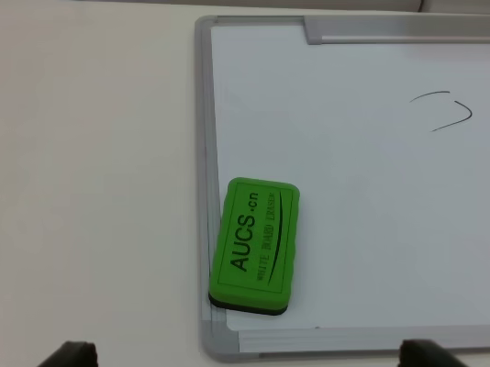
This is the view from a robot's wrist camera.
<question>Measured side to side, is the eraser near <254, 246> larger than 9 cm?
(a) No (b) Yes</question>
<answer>a</answer>
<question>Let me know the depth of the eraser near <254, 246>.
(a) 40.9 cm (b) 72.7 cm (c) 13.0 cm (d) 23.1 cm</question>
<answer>a</answer>
